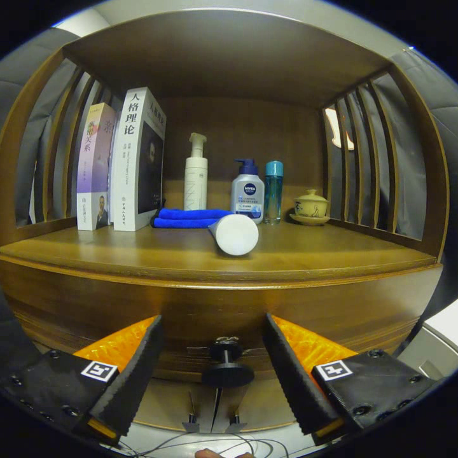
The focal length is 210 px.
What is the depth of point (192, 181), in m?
0.358
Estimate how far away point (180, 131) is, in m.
0.427
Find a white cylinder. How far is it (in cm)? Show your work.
Pixel: (233, 231)
Edges: (217, 244), (255, 223)
Size in pixels = sqrt((255 - 217)**2 + (244 - 223)**2) = 43 px
Physical size ~ 3.7 cm
Distance = focal length * physical size / size in pixels = 210 * 3.7 / 43 = 18.1 cm
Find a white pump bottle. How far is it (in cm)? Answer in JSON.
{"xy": [196, 163], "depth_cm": 35.0}
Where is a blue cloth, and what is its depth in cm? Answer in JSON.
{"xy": [159, 221], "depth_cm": 29.7}
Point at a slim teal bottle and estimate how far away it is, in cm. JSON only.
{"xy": [273, 193], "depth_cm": 37.7}
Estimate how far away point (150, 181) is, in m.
0.324
